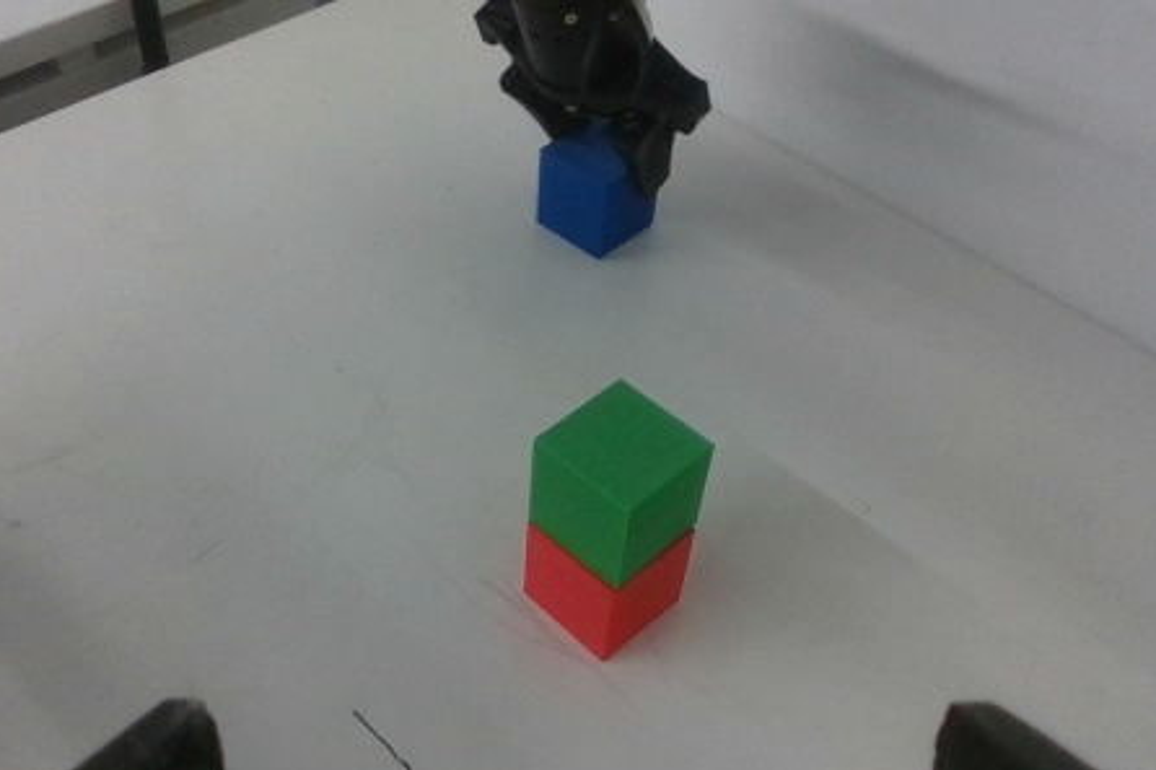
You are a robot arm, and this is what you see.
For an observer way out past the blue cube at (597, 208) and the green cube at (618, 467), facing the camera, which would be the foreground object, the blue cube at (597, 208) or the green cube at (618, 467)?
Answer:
the blue cube
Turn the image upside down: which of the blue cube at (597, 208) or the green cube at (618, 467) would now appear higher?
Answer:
the green cube
